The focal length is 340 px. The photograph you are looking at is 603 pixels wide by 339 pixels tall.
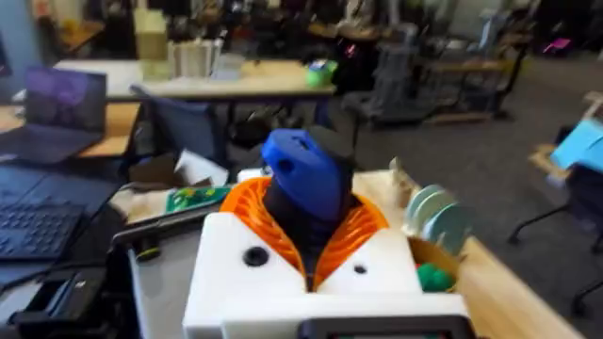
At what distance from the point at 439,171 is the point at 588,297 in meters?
1.503

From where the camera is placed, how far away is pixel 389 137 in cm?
390.6

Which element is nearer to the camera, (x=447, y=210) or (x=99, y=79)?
(x=447, y=210)

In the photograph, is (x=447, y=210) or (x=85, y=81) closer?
(x=447, y=210)

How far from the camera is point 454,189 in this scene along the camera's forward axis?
114.58 inches

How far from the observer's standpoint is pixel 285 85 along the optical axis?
2.418 meters

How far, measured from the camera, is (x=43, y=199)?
746mm

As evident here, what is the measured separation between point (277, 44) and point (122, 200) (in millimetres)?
4190

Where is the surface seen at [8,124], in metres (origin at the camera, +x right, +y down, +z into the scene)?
(-1.206, -0.161, 1.399)

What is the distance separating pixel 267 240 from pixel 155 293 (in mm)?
198

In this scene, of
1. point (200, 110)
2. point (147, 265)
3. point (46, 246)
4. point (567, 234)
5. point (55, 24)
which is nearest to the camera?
point (147, 265)

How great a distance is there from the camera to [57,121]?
53.28 inches

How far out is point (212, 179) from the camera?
1.075 meters

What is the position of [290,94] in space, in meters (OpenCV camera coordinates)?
(-0.100, -0.470, 2.318)

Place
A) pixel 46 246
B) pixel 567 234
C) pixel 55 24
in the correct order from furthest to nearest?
1. pixel 55 24
2. pixel 567 234
3. pixel 46 246

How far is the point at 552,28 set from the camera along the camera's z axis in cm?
613.8

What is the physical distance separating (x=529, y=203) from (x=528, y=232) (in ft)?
1.504

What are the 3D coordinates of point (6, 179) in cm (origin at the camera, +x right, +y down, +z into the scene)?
(-68.2, 3.4, 78.3)

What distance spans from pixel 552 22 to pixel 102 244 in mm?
7681

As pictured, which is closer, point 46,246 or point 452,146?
point 46,246

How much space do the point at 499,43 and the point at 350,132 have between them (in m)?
2.852

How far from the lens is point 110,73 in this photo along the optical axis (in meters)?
2.316

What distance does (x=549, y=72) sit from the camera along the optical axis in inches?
259.18
